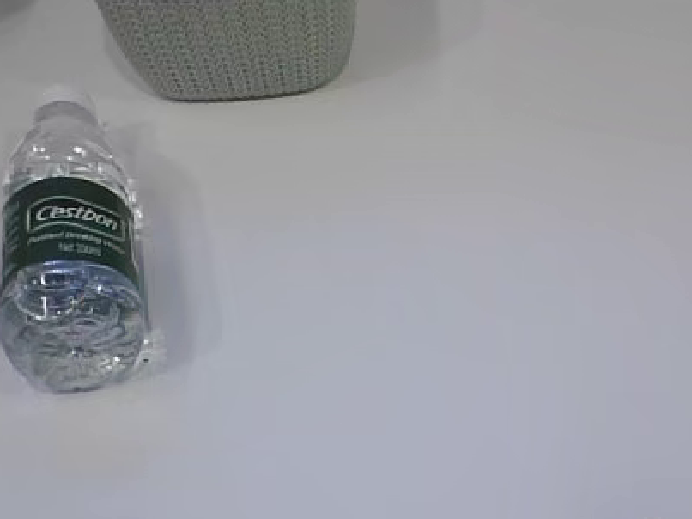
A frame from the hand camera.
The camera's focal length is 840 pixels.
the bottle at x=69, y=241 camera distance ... 36.8 cm.
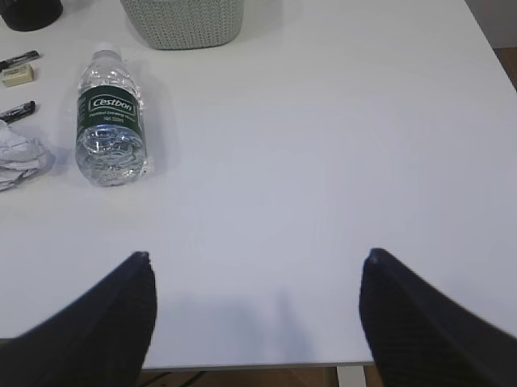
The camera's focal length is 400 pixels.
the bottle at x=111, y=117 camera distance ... 36.9 cm.
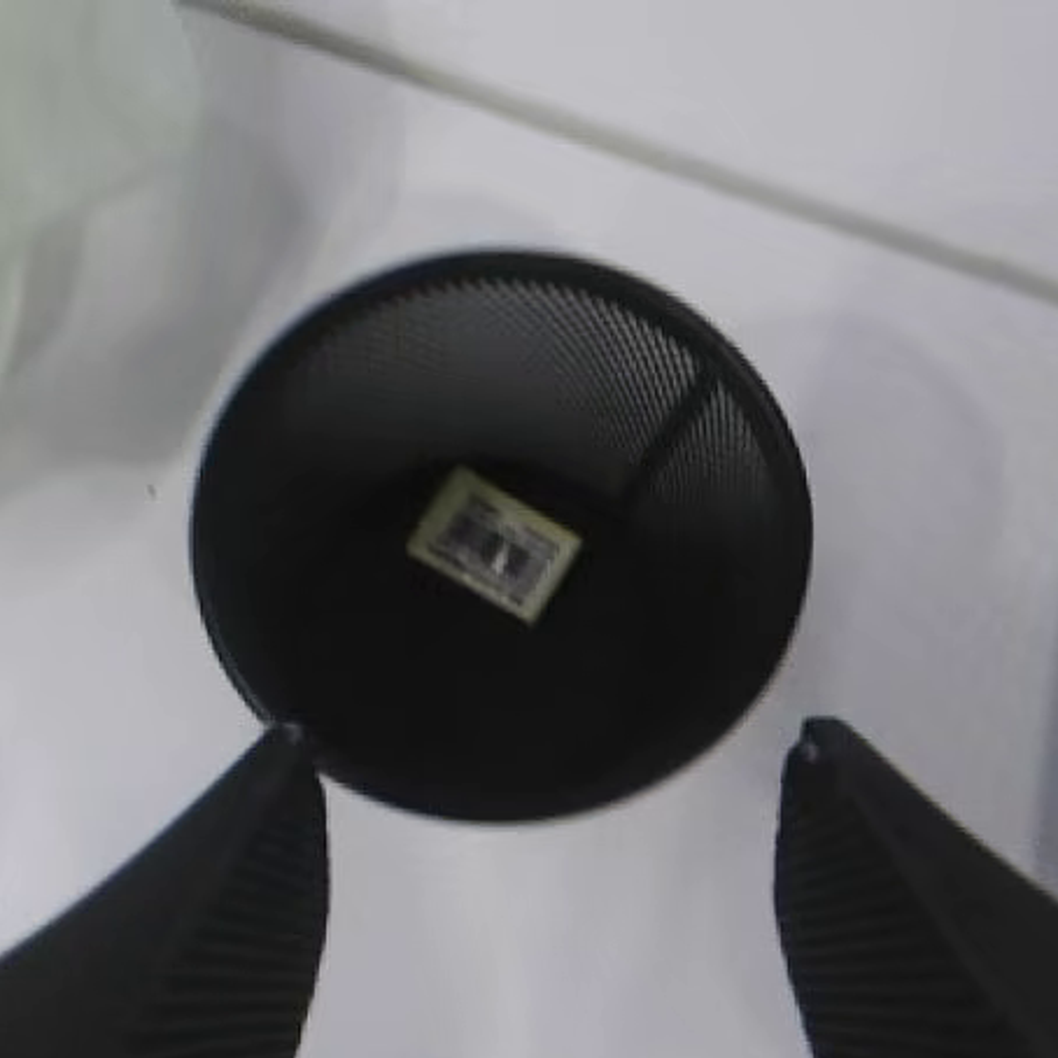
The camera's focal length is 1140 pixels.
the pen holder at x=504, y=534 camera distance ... 24.4 cm.
